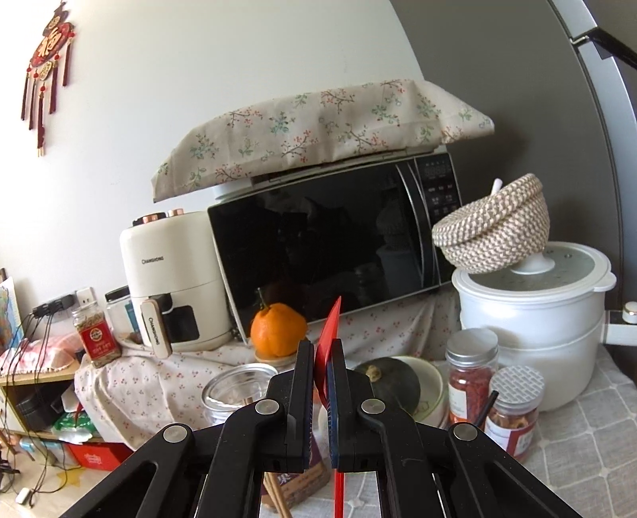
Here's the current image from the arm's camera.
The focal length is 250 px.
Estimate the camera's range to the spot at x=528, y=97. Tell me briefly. About 15.4 inches from the camera.
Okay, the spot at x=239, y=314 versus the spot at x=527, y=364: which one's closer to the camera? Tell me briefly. The spot at x=527, y=364 is nearer.
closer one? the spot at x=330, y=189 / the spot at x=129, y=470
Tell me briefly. The spot at x=129, y=470 is nearer.
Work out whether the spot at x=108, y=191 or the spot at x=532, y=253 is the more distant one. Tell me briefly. The spot at x=108, y=191 is farther.
